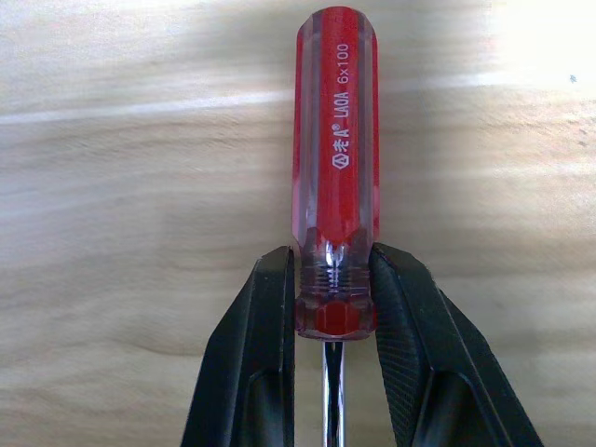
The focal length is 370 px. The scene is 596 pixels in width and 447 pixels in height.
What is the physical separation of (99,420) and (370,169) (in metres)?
0.102

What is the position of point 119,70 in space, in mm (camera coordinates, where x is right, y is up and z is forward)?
(-59, 53, 123)

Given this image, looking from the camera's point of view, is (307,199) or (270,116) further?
(270,116)

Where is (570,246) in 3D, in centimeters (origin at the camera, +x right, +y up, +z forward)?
(7.7, -0.6, 10.1)

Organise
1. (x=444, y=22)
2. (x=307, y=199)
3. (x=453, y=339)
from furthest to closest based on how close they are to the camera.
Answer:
(x=444, y=22) > (x=307, y=199) > (x=453, y=339)

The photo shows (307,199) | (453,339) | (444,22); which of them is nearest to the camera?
(453,339)

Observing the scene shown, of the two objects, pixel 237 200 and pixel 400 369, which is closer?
pixel 400 369

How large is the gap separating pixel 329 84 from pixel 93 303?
0.304 feet

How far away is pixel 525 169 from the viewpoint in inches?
4.20

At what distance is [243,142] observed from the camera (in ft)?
0.382

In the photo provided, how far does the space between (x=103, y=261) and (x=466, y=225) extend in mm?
108

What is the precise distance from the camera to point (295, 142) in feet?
0.323

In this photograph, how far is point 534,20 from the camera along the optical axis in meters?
0.114

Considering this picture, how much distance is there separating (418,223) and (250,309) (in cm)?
5.9

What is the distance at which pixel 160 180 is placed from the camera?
11.6 cm

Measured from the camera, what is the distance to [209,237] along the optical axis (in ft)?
0.367

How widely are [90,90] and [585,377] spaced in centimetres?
17.0

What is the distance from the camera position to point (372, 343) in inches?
3.91

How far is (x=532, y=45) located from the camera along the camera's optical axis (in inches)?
4.46

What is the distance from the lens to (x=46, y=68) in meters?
0.126

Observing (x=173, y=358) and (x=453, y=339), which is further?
(x=173, y=358)

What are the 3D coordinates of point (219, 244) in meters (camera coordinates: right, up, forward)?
(-0.023, -0.006, 0.111)

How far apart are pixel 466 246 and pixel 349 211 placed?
1.51 inches
